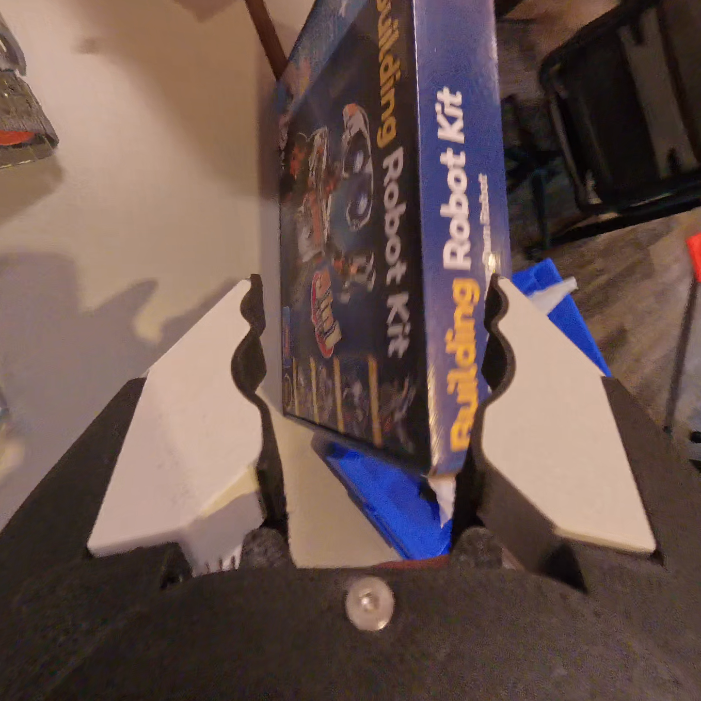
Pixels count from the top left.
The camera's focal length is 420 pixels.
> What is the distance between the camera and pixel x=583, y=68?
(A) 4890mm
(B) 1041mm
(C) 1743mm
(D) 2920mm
B
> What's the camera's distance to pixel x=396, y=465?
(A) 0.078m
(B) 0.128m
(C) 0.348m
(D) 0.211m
D
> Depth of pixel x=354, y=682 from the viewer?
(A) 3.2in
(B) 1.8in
B
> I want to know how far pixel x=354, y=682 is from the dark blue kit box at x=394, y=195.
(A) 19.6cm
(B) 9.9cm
A
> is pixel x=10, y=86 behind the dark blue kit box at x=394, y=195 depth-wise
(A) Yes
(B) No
A
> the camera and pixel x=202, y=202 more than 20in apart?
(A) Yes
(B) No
B
